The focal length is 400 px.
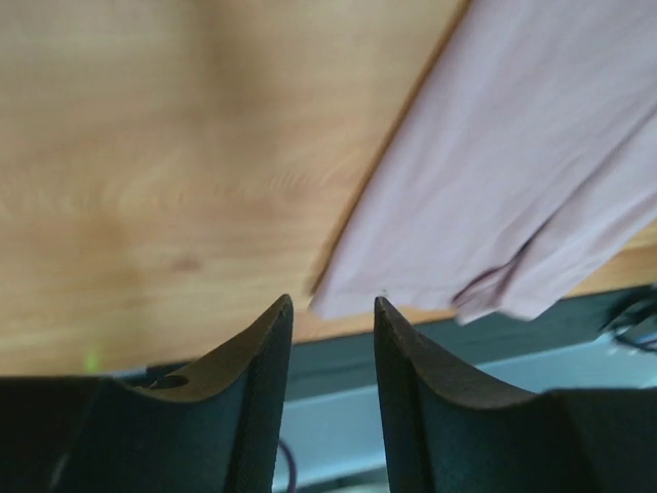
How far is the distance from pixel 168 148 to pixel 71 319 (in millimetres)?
144

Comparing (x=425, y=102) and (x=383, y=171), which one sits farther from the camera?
(x=383, y=171)

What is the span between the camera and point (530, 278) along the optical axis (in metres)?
0.327

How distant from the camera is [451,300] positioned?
0.336 metres

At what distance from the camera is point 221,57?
0.147m

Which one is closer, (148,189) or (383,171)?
(148,189)

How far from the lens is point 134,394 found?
1.52 inches

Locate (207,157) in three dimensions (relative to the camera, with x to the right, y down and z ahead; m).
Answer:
(-0.057, -0.041, 0.178)

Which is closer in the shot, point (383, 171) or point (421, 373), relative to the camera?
point (421, 373)

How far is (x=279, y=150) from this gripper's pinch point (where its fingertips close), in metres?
0.078

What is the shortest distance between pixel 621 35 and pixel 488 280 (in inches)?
7.07

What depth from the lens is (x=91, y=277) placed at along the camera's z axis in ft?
0.718

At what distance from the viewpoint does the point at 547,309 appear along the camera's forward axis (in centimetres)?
39.6

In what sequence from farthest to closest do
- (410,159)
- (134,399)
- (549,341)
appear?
(549,341) → (410,159) → (134,399)

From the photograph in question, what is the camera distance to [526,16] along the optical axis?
0.161 meters

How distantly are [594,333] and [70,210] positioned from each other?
0.530 meters

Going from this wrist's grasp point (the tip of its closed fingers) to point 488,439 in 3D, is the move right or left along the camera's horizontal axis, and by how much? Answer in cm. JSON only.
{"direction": "right", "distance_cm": 1.9}

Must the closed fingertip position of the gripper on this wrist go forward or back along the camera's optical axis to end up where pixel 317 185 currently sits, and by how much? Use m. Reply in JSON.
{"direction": "forward", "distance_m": 0.057}

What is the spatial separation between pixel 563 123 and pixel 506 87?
0.049 m

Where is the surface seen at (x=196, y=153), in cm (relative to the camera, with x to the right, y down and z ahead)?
(-6.1, -4.2, 17.5)

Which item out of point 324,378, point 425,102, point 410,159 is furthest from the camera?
point 324,378

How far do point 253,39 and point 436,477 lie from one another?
147mm

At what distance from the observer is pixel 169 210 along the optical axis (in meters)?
0.196

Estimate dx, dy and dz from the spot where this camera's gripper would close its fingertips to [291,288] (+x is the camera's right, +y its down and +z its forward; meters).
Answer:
(-0.029, 0.005, 0.120)

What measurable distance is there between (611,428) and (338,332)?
1.009 ft

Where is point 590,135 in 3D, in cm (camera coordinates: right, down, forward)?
(14.3, -6.4, 22.2)

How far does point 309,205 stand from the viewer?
21.5 centimetres
